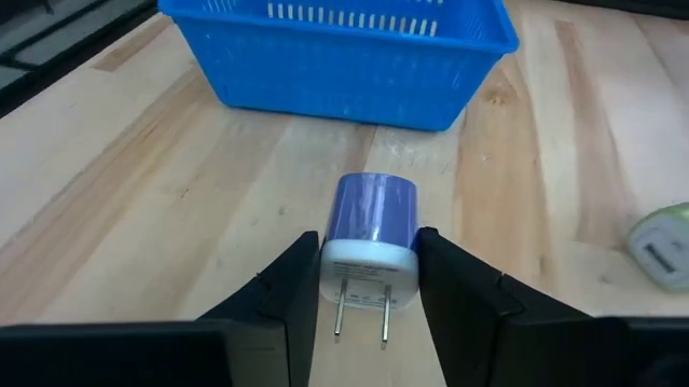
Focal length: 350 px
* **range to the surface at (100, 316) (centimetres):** 12.0
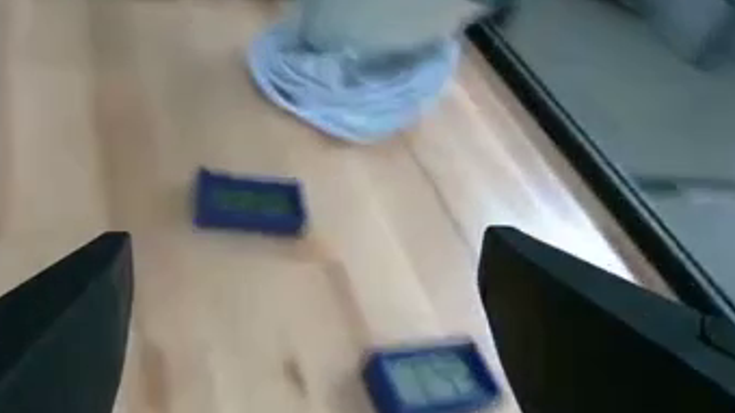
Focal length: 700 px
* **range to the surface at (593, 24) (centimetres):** 322.1
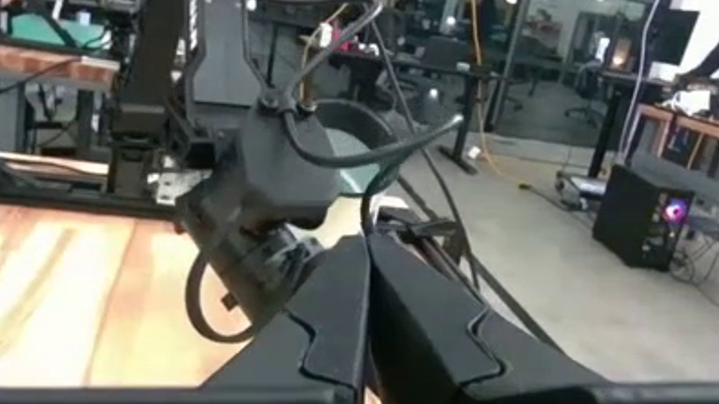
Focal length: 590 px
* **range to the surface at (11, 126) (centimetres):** 162.8
